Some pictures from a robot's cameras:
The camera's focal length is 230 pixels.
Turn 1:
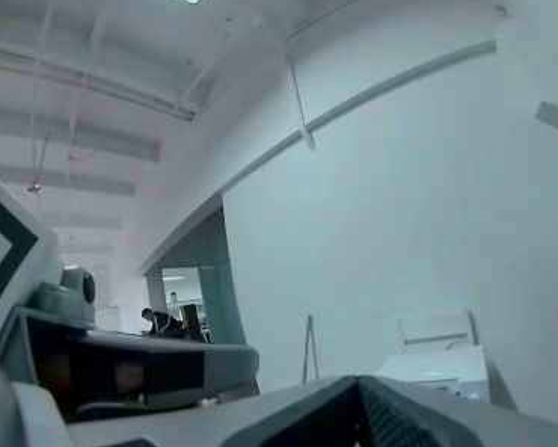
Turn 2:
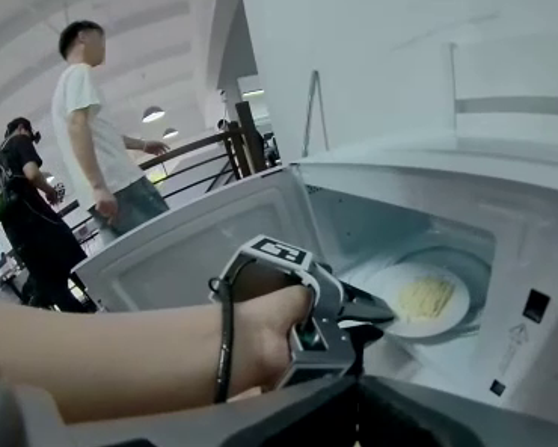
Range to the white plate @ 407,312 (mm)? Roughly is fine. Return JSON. {"answer_mm": 245}
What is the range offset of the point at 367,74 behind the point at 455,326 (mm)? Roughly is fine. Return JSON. {"answer_mm": 365}
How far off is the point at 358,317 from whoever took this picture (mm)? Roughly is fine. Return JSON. {"answer_mm": 217}
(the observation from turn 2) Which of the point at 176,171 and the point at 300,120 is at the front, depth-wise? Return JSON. {"answer": "point at 300,120"}
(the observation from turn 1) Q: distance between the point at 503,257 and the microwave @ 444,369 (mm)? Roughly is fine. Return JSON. {"answer_mm": 540}
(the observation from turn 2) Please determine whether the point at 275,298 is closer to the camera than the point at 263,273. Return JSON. {"answer": true}
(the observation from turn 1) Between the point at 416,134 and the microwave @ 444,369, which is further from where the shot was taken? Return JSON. {"answer": "point at 416,134"}
